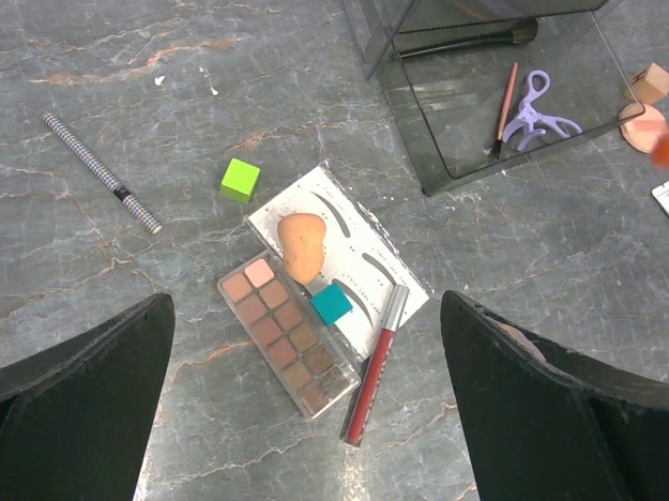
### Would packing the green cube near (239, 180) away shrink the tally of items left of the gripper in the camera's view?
yes

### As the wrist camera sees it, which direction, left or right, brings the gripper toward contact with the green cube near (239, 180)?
left

